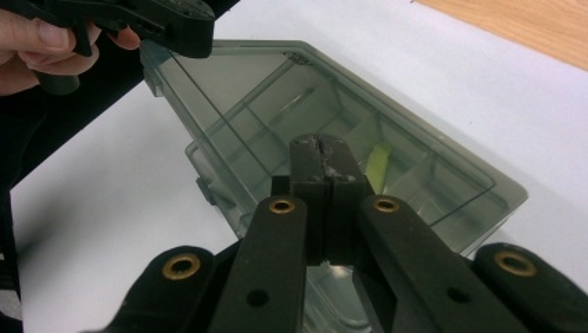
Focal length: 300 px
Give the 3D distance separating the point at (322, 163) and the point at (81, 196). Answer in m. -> 0.356
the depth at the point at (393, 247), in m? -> 0.061
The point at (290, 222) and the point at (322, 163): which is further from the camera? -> point at (322, 163)
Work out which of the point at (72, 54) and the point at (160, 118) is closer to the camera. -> point at (72, 54)
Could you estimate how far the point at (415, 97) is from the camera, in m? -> 0.251
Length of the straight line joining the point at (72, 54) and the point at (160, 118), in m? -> 0.168
